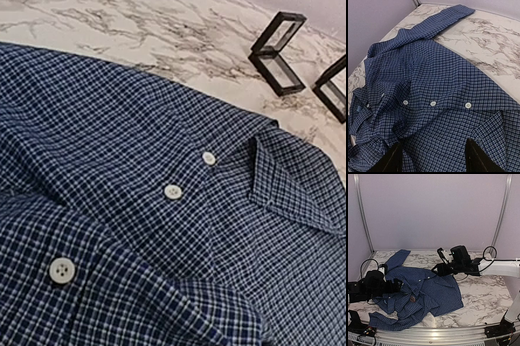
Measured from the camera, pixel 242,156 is 38 cm away.
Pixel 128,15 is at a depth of 43 cm.
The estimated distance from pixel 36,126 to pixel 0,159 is 4 cm.
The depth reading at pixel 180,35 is 46 cm.
